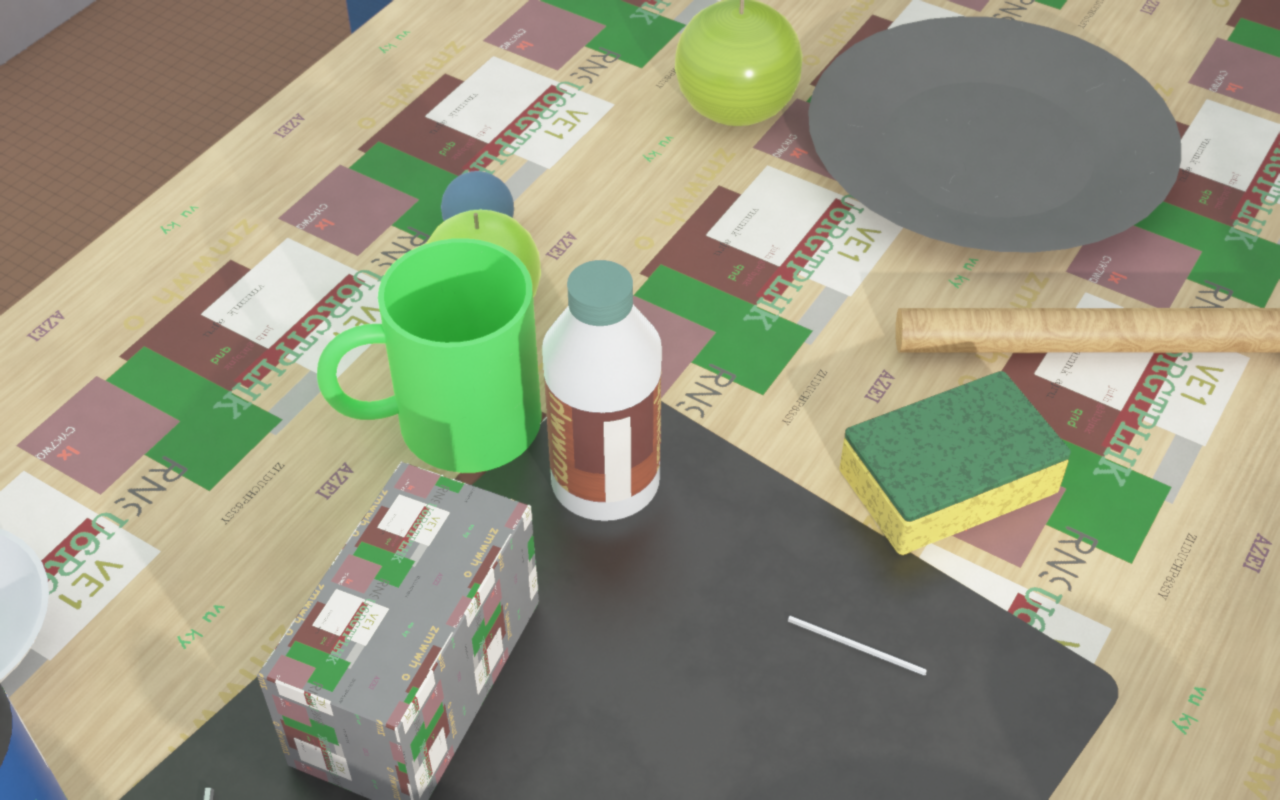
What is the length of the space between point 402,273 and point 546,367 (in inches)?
4.12

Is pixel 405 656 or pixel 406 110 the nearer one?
pixel 405 656

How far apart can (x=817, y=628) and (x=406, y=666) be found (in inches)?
8.23

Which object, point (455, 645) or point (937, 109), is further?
point (937, 109)

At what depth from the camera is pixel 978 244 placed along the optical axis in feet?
2.994

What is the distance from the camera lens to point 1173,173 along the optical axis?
953 millimetres

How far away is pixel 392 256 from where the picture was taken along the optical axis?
0.936 m

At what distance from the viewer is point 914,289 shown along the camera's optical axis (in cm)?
91.8

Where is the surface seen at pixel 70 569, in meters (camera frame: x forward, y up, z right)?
(0.788, -0.084, -0.283)

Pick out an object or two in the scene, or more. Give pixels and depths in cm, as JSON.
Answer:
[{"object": "box", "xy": [403, 636], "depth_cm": 66.9}]

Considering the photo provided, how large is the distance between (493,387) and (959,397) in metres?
0.240

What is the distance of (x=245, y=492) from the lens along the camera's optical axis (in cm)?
82.0

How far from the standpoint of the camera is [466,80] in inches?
41.20

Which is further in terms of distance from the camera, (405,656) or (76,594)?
(76,594)

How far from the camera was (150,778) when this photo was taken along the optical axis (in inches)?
28.03

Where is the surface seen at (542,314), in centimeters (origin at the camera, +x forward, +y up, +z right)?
(90.5, 4.9, -5.6)

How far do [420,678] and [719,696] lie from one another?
155mm

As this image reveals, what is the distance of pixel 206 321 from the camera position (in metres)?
0.901
